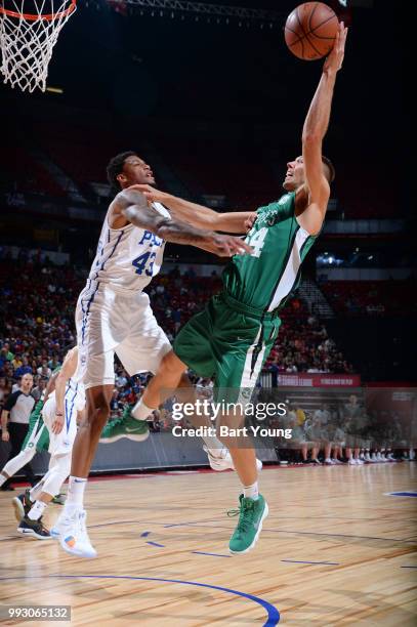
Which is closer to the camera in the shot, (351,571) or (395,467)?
(351,571)

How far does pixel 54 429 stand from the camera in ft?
20.6

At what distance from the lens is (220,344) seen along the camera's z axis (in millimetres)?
4070

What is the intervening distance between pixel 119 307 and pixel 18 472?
6.84 meters

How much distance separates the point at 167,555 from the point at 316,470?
350 inches

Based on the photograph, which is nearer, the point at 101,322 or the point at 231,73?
the point at 101,322

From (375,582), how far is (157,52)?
22.0m

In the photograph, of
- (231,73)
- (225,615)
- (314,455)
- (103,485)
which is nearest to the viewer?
(225,615)

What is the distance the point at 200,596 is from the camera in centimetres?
394

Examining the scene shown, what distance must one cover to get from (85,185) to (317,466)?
1277cm

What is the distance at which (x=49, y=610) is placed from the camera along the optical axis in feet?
11.4

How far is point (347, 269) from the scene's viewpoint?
25766 mm

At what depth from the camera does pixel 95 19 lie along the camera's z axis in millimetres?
21719

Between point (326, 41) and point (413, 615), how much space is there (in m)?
3.05

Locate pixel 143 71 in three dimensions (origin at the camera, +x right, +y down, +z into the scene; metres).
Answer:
(-2.14, -8.02, 24.17)

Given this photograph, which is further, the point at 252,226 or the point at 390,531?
the point at 390,531

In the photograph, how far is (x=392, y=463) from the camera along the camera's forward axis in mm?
16562

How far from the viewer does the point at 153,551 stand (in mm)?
5383

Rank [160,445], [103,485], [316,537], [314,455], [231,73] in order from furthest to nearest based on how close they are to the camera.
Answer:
[231,73] → [314,455] → [160,445] → [103,485] → [316,537]

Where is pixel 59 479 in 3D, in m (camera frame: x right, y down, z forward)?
(-1.25, 1.40, 6.13)

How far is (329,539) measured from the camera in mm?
5961

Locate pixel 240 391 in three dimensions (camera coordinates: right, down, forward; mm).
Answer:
(173, 426, 3967)

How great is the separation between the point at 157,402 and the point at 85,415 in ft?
1.45
